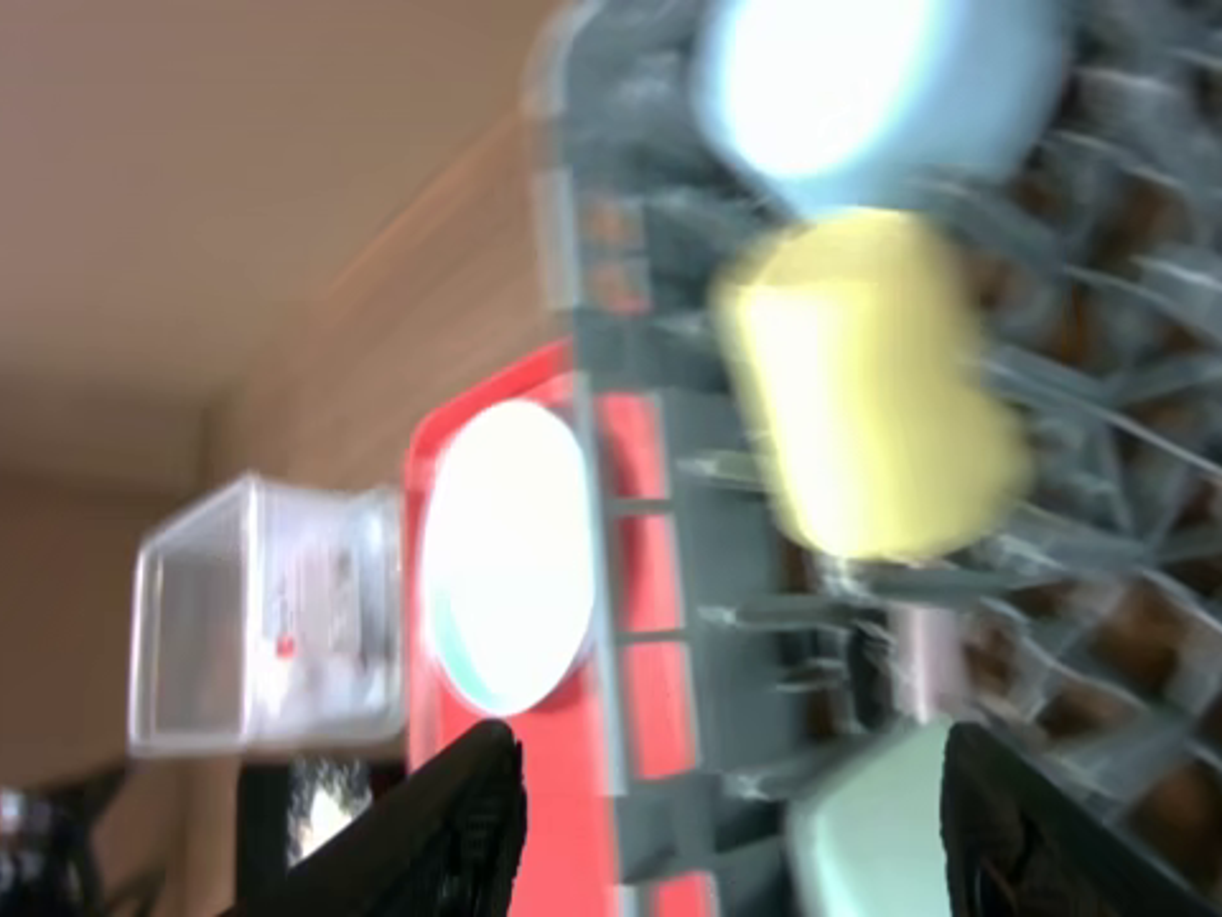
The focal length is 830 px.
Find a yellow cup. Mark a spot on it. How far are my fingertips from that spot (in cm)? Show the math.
Where the fingertips would meet: pixel (726, 760), depth ~ 9.5 cm
Yellow cup: pixel (884, 436), depth ~ 22.5 cm
Forward = object depth - fingertip depth = 22.5 - 9.5 = 13.0 cm
Right of the fingertips ~ 4.3 cm
Down from the fingertips ~ -4.0 cm
Total distance = sqrt(forward**2 + right**2 + down**2) = sqrt(13.0**2 + 4.3**2 + (-4.0)**2) = 14.3 cm
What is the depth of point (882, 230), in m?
0.219
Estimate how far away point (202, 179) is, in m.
0.627
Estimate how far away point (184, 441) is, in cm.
103.2
